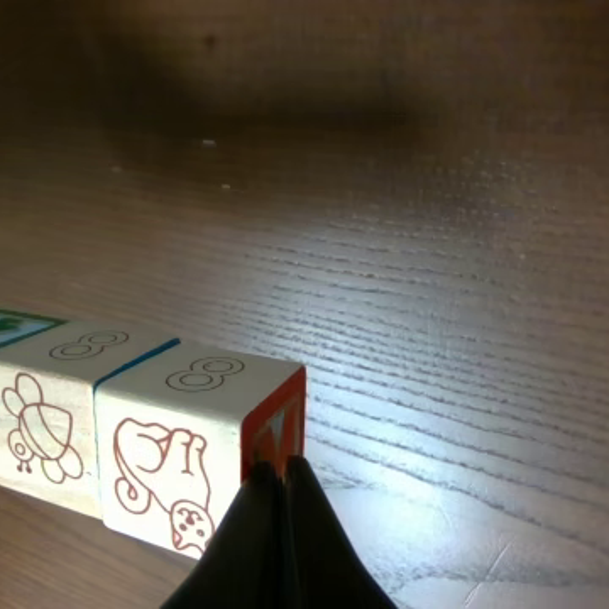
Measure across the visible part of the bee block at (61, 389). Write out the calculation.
Actual span ≈ 4.2 cm
Edges: (17, 490), (92, 321)
Span in the image = √((92 - 17)² + (490 - 321)²) = 185 px
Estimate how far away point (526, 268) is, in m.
0.17
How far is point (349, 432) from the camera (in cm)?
21.2
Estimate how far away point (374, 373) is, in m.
0.20
